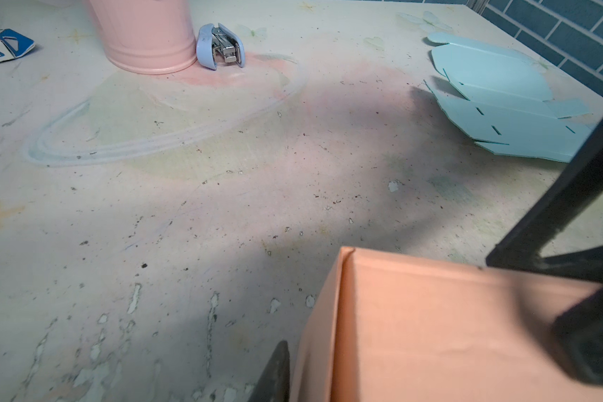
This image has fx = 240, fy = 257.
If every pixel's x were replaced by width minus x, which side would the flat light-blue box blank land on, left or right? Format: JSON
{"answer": "left"}
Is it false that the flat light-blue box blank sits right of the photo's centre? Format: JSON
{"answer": "no"}
